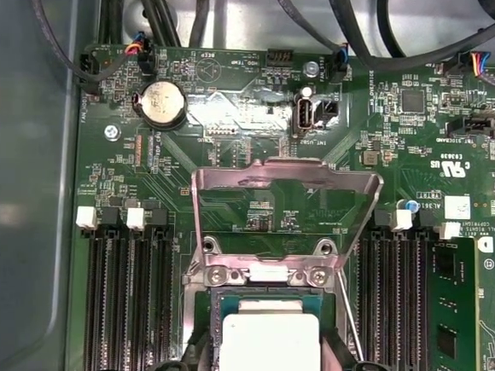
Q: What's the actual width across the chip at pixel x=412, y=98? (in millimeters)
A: 12 mm.
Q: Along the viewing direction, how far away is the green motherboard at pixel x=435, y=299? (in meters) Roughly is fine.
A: 0.15 m.
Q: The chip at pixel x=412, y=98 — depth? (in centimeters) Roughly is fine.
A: 17 cm.
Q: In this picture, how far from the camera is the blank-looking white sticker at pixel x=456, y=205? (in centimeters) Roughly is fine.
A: 17 cm.
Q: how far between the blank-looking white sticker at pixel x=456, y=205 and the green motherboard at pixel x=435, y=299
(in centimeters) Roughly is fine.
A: 5 cm.
